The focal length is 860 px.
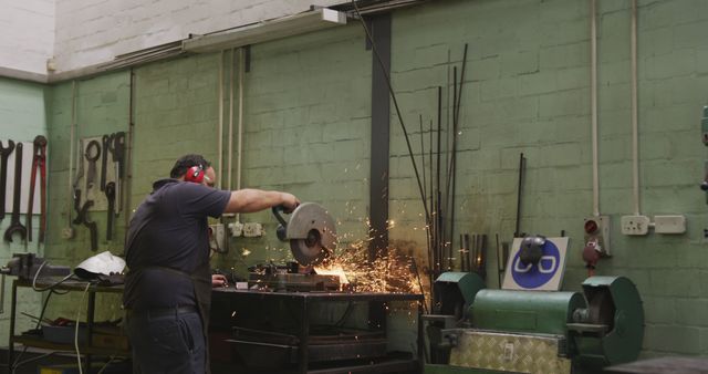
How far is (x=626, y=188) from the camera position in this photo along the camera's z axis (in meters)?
3.87

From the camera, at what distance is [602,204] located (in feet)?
12.9

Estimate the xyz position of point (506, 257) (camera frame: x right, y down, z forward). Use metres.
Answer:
(0.75, 0.35, 4.22)

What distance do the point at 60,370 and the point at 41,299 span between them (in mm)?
2107

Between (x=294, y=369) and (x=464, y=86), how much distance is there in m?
1.69

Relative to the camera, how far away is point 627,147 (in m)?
3.88

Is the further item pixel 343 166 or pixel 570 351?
pixel 343 166

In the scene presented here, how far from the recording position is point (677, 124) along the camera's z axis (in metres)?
3.75

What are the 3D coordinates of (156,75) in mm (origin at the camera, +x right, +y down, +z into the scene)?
(-1436, -808, 6250)

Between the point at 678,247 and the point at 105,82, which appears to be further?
the point at 105,82

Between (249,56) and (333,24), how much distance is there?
2.69 ft

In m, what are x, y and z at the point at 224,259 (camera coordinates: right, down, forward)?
(-0.85, 0.47, 5.62)

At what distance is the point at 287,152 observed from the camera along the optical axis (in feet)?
17.6

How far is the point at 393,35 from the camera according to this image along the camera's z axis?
4.85 metres

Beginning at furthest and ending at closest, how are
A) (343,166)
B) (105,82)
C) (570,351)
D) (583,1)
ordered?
(105,82) → (343,166) → (583,1) → (570,351)

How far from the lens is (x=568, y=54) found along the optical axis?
13.5 ft

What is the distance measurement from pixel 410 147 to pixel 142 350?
5.88 feet

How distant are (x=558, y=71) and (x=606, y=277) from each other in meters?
1.10

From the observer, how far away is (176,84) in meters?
6.09

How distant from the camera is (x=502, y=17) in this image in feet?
14.4

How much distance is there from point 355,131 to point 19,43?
11.0ft

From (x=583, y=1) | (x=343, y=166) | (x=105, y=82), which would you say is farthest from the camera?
(x=105, y=82)

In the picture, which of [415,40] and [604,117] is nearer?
[604,117]
